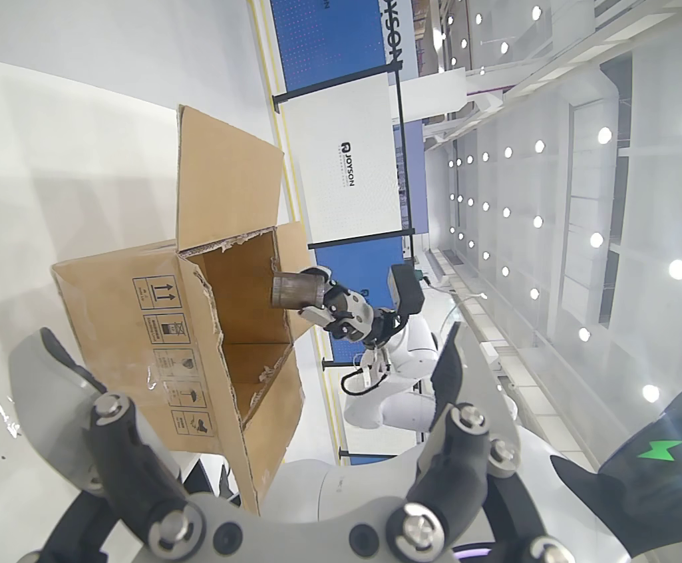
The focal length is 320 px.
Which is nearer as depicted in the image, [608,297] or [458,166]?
[608,297]

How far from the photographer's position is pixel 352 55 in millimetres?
2870

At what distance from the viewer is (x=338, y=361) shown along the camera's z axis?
3878 mm

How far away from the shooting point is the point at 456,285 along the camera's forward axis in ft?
24.998

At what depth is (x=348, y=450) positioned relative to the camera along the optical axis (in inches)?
157.16

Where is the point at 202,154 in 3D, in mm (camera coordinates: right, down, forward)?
(-125, -116, 285)

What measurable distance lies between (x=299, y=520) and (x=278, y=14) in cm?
360.9

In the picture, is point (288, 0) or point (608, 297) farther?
point (608, 297)

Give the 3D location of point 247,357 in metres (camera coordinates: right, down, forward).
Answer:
(-0.171, 0.138, 0.563)

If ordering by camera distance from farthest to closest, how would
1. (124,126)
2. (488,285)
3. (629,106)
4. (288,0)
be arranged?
(488,285) → (629,106) → (288,0) → (124,126)

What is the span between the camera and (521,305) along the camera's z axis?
6.780 metres

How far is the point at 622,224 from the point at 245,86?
5243 mm

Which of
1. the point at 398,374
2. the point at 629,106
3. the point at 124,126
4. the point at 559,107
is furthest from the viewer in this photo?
the point at 559,107

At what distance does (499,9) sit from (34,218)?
25.788 feet

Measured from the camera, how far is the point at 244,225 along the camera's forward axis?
408 mm

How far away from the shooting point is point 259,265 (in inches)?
22.93

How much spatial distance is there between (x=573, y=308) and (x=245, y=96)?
19.091ft

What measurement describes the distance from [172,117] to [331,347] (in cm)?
347.8

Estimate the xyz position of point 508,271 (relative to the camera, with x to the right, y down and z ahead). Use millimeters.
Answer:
(3448, -186, 7069)

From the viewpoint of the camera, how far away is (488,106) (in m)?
5.782

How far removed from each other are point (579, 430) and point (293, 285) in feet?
21.352

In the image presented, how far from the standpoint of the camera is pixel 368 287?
3.460 meters

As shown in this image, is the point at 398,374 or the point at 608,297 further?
the point at 608,297
